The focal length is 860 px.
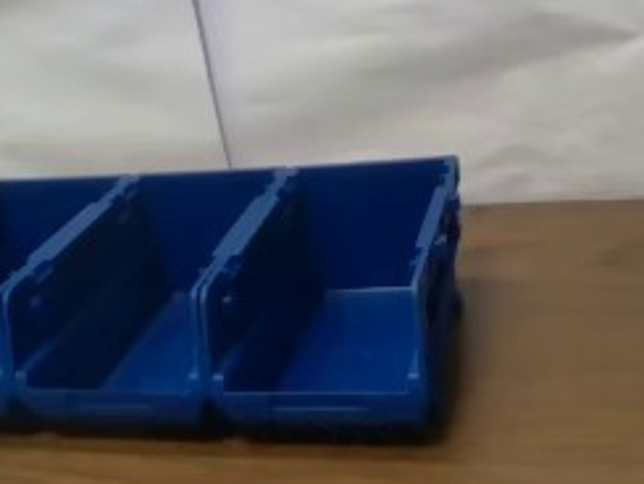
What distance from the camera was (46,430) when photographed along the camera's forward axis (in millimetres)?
442

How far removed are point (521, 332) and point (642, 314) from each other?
6.6 cm

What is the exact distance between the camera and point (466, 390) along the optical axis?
416 millimetres

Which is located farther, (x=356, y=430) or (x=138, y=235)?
(x=138, y=235)

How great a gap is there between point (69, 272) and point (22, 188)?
12.3 centimetres

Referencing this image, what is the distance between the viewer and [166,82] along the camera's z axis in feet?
2.09

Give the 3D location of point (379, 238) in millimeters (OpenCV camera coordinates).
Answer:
(35, -2, 505)

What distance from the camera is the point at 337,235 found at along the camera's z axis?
510mm

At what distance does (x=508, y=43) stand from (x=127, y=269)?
277 millimetres

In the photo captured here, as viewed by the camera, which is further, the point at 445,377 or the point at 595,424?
the point at 445,377

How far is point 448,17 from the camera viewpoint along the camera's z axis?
562 mm

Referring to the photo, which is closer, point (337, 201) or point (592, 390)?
point (592, 390)

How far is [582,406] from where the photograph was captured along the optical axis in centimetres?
39.0

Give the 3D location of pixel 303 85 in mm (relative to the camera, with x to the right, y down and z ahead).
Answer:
(-11, -106, 609)

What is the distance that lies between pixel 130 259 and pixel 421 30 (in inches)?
9.35

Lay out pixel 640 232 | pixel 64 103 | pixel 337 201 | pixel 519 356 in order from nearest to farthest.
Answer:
pixel 519 356 → pixel 337 201 → pixel 640 232 → pixel 64 103

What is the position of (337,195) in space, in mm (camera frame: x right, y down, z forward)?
(10, -25, 500)

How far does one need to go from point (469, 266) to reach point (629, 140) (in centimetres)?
14.1

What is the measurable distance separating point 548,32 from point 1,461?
1.324ft

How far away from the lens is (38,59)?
65.8 cm

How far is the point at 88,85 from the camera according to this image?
65.6cm

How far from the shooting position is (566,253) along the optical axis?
52.8 centimetres

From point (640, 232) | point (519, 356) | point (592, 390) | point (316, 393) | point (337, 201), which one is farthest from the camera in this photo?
point (640, 232)
